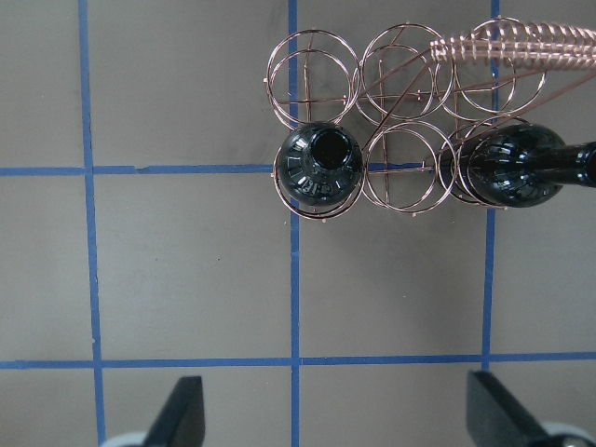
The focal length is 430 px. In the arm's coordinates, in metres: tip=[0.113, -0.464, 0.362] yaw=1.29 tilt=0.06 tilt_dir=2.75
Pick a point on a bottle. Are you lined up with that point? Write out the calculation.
Bottle: pixel (319, 160)
Where the gripper would land: (309, 259)
Offset right in the image ≈ 0.003 m
Offset up in the image ≈ 0.092 m
Image right, in the arm's axes = (cos(yaw), sin(yaw)) = (cos(1.29), sin(1.29)) = (0.277, 0.961)
Image up, in the arm's axes = (-sin(yaw), cos(yaw)) = (-0.961, 0.277)
Move = offset right × image right + offset up × image up = 0.003 × (0.277, 0.961) + 0.092 × (-0.961, 0.277) = (-0.088, 0.028) m
New position = tip + move = (0.113, -0.464) + (-0.088, 0.028) = (0.025, -0.436) m
Length of the move = √((-0.088)² + 0.028²) = 0.092 m
Lined up (within 0.02 m)? 0.092 ≥ 0.02, so no
